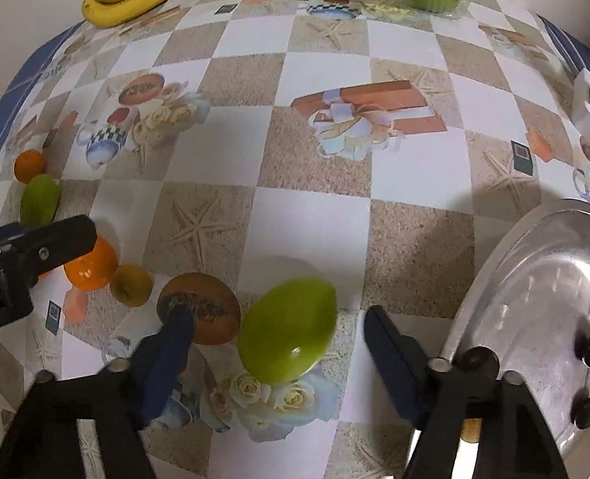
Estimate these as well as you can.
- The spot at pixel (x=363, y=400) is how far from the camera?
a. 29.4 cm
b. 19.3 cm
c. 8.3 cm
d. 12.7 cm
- d
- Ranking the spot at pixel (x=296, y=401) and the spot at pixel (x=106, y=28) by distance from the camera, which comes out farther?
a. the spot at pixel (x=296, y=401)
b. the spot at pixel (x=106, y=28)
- b
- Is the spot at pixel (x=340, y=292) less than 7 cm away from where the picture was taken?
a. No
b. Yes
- a
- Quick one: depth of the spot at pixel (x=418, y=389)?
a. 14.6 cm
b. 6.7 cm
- b
